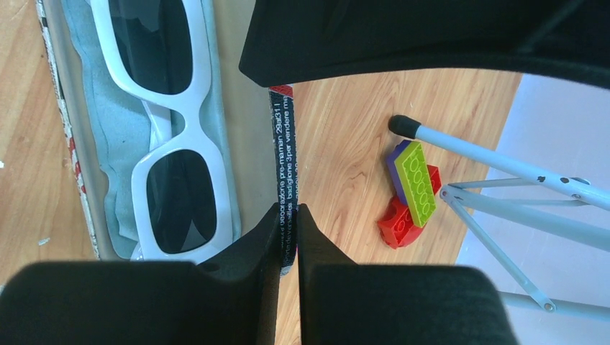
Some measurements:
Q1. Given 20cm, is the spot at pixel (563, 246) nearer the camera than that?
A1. no

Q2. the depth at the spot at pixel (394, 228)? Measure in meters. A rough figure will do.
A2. Close to 0.33m.

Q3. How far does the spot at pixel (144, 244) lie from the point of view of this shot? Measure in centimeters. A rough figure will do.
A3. It's 13cm away.

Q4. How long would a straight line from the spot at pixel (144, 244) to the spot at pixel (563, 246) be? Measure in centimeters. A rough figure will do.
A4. approx 57cm

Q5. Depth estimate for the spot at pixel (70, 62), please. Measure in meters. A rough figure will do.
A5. 0.13m or so.

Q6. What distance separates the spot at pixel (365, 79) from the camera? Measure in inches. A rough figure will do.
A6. 11in or so.

